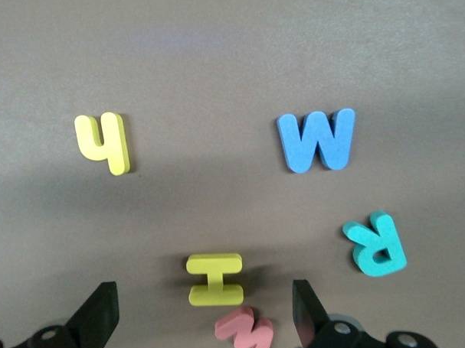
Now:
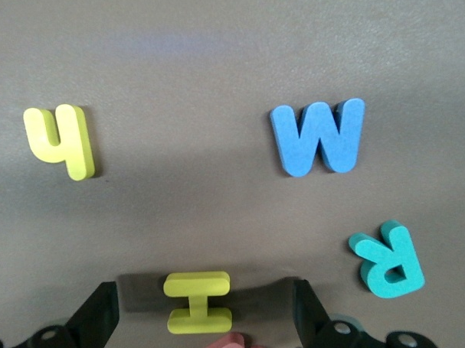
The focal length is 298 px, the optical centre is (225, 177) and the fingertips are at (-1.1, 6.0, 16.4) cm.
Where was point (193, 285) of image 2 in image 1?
[211, 264]
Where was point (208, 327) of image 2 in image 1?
[223, 300]
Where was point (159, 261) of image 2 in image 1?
[182, 244]
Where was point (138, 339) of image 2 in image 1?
[163, 311]
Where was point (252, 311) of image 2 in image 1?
[260, 288]
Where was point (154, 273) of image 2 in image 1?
[178, 254]
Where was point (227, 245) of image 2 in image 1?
[240, 231]
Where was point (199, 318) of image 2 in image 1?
[216, 292]
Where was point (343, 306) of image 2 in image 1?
[338, 284]
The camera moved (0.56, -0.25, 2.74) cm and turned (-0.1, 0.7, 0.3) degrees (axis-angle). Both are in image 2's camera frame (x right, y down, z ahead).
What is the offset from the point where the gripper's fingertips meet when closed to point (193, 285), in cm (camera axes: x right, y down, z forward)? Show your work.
Same point in image 1: (211, 264)
Lens distortion: small
Without the rotation = (211, 264) rotated by (0.1, -0.7, -0.3) degrees = (208, 264)
Shift in y = 264 - 285 = -21 px
Pixels from centre = 264 - 177 = 87 px
Depth = (focal length * move down - pixels from centre * move ahead) / shift = (298 * (-0.25) - 87 * 2.74) / (-21) = (-74.5 - 238.38) / (-21) = -312.88 / (-21) = 14.9 cm
Right of the camera = (x - centre x) * depth / focal length = (193 - 225) * 14.9 / 298 = -1.6 cm
Down from the camera = (y - centre y) * depth / focal length = (285 - 177) * 14.9 / 298 = 5.4 cm
Offset = (right, down, depth) - fingertips = (-1.6, 5.4, 14.9) - (-1.1, 6.0, 16.4) = (-0.5, -0.6, -1.5) cm
Between the fingers? yes
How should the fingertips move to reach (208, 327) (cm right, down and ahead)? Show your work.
Same point in image 1: (223, 300)
Lens distortion: small
Without the rotation = (223, 300) rotated by (0.1, -0.7, -0.3) degrees = (220, 299)
Shift in y = 299 - 327 = -28 px
Pixels from centre = 299 - 177 = 122 px
Depth = (focal length * move down - pixels from centre * move ahead) / shift = (298 * (-0.25) - 122 * 2.74) / (-28) = (-74.5 - 334.28) / (-28) = -408.78 / (-28) = 14.6 cm
Right of the camera ≈ -0.8 cm
Down from the camera ≈ 7.5 cm
Offset = (right, down, depth) - fingertips = (-0.8, 7.5, 14.6) - (-1.1, 6.0, 16.4) = (0.3, 1.5, -1.8) cm
Between the fingers? maybe
